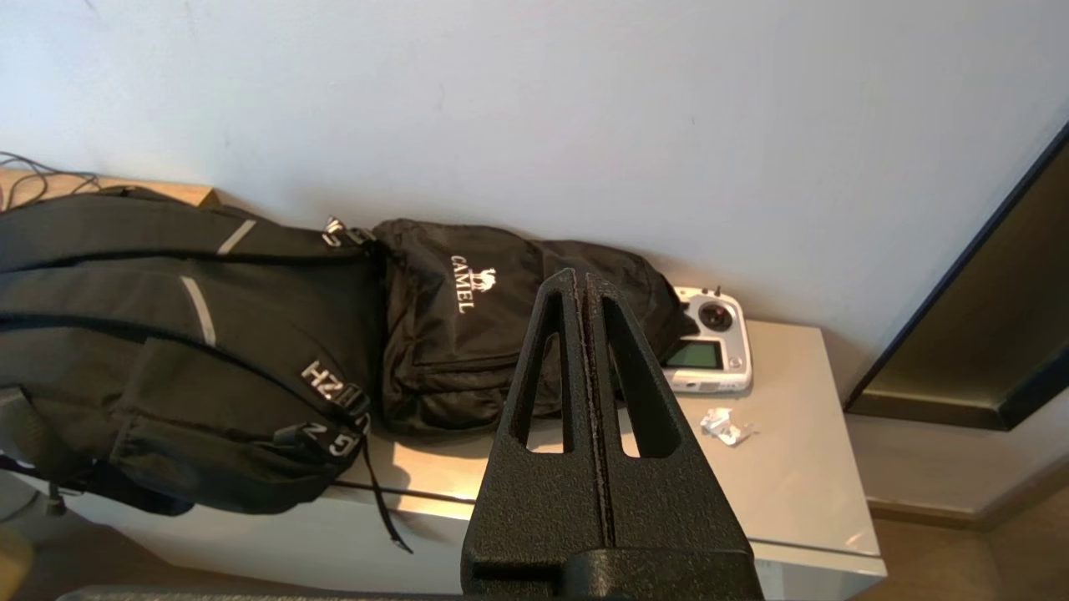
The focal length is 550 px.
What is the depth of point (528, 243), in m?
0.734
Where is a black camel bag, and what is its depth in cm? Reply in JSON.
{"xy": [467, 326], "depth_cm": 64.4}
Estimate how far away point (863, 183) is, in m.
0.630
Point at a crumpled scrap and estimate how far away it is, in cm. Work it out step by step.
Location: (724, 426)
Edges: (708, 410), (740, 443)
Apparent size = √((740 − 708)² + (443 − 410)²) = 46 px
Physical size ≈ 5.4 cm
Depth = focal length × physical size / apparent size = 550 × 5.4 / 46 = 64.6 cm
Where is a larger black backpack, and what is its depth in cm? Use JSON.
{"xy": [167, 333], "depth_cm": 48.8}
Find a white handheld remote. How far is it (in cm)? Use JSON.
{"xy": [710, 351], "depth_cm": 71.8}
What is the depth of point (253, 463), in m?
0.490
